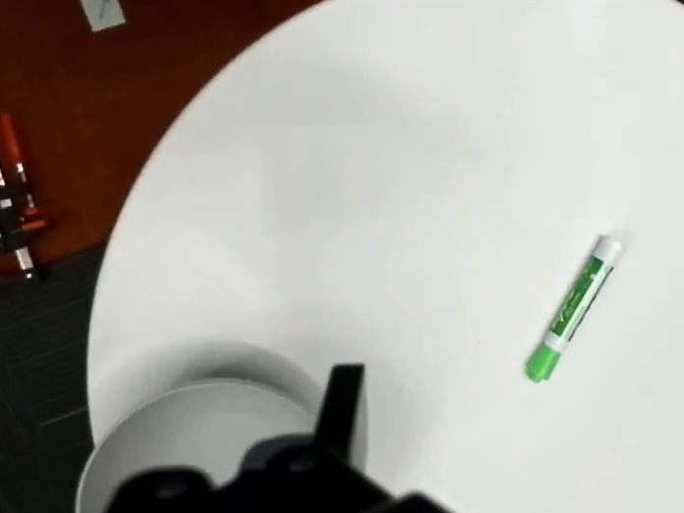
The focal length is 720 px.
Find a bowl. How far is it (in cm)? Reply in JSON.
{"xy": [202, 429], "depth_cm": 51.3}
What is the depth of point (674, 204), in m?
0.524
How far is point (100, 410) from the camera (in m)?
0.499
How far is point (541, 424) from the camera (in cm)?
55.4
